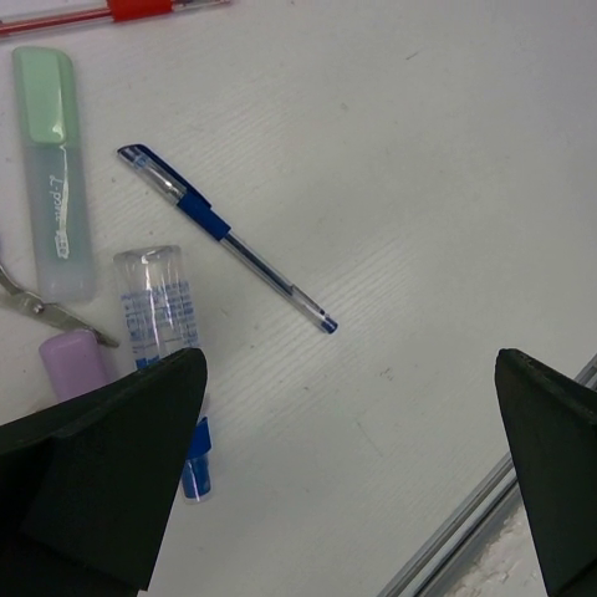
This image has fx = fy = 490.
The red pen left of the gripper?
yep
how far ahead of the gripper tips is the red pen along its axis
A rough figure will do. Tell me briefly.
16 centimetres or so.
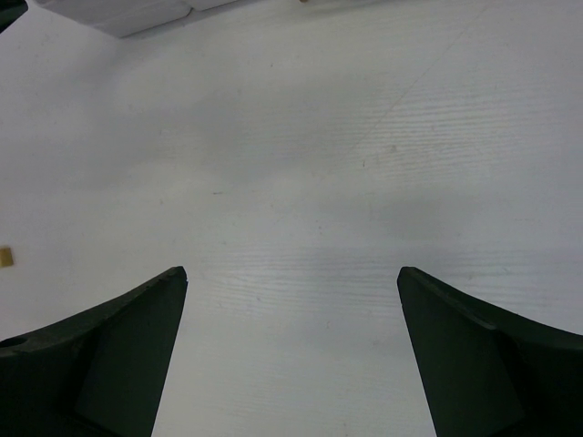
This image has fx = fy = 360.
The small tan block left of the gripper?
yep
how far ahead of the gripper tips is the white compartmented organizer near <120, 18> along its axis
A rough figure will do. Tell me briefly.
24 centimetres or so.
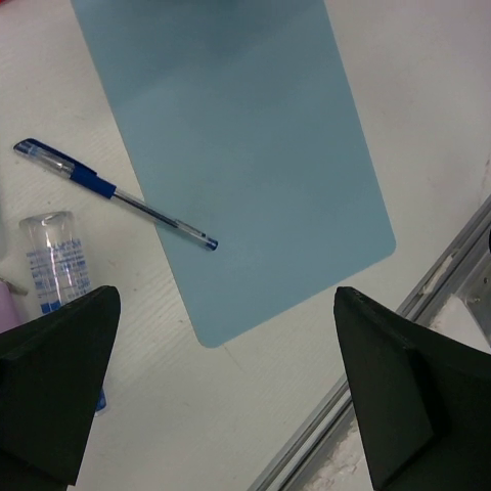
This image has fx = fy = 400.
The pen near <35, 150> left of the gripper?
yep
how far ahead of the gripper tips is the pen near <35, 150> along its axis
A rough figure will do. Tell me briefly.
13 centimetres or so.
